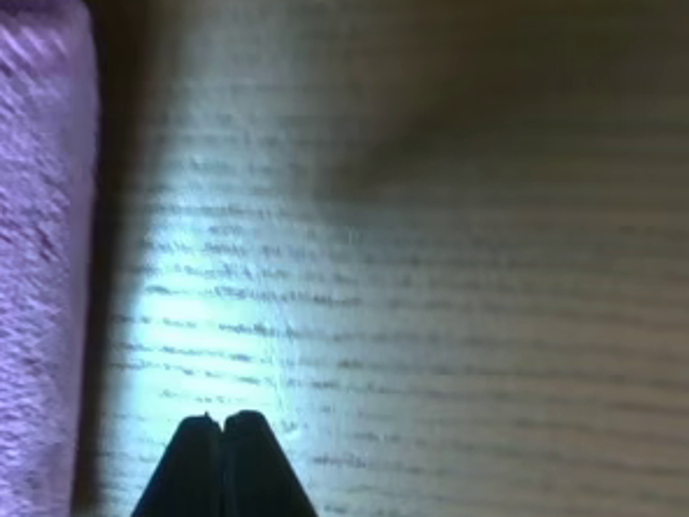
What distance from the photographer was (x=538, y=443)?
13.6 cm

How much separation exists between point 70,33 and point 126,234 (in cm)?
4.4

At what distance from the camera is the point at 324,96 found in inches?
4.37

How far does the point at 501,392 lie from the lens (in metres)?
0.132

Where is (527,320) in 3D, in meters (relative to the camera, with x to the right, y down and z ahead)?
(0.028, 0.009, 0.126)

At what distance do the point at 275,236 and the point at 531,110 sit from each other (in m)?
0.042

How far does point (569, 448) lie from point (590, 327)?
23 mm

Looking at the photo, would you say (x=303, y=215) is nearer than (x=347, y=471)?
Yes

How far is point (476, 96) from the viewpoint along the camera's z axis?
0.362 feet

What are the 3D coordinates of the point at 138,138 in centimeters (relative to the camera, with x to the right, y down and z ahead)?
(-3.2, -1.9, 11.5)

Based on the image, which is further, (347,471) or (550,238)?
(347,471)

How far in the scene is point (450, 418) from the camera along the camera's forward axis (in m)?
0.135

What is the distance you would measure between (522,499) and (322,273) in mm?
54

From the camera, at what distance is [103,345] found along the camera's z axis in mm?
133

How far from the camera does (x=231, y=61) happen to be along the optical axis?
0.109 m

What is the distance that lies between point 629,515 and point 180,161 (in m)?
0.096

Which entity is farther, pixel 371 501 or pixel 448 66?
pixel 371 501

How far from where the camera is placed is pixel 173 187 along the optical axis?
0.389ft

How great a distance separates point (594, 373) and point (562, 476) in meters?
0.021

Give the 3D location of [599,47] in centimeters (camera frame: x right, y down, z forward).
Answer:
(3.4, -2.9, 10.7)

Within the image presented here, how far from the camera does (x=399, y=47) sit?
108 millimetres
